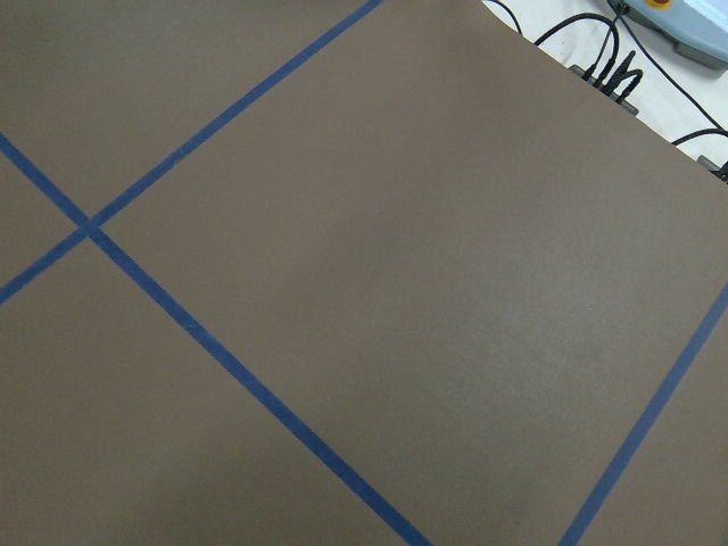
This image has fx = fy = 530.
<question>camera to the spot at (218, 303) distance pls
Give it in millimetres.</question>
<answer>~376mm</answer>
<question>Depth order question: does the spot at (325, 205) come after the spot at (374, 440) going away from the camera? Return a boolean.</question>
<answer>true</answer>
<question>Using depth, how far is the spot at (325, 205) from the spot at (374, 440) in millimetres?</question>
<answer>~180mm</answer>
<question>depth of the spot at (569, 105)
Give it in millimetres.</question>
<answer>~475mm</answer>
<question>Calculate the distance from the spot at (224, 48) to the spot at (218, 303). Give it in millimetres.</question>
<answer>~232mm</answer>
